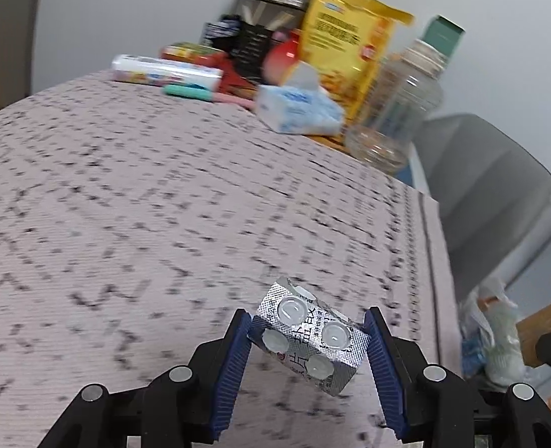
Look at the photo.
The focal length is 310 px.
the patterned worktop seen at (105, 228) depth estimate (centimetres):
23
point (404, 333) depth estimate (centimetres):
24
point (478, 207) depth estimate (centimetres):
65
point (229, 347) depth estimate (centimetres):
9
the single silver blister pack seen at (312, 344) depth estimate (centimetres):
10
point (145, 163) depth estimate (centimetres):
31
